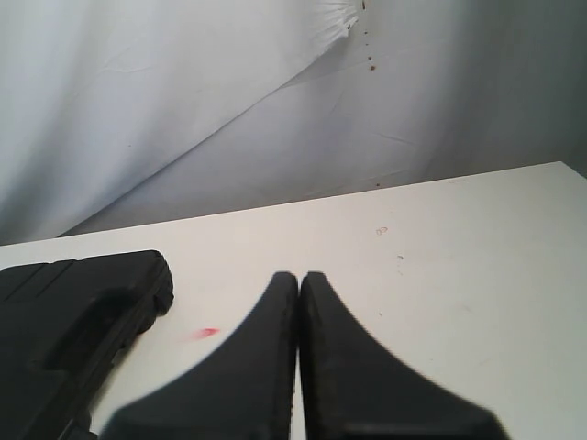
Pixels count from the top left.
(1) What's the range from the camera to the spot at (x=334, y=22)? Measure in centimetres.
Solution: It's about 82.7 cm away.
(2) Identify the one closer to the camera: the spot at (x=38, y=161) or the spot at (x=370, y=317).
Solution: The spot at (x=370, y=317) is the nearer one.
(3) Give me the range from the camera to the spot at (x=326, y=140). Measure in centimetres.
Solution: It's about 94.8 cm away.
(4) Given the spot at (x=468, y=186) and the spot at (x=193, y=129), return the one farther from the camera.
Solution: The spot at (x=193, y=129), it's more distant.
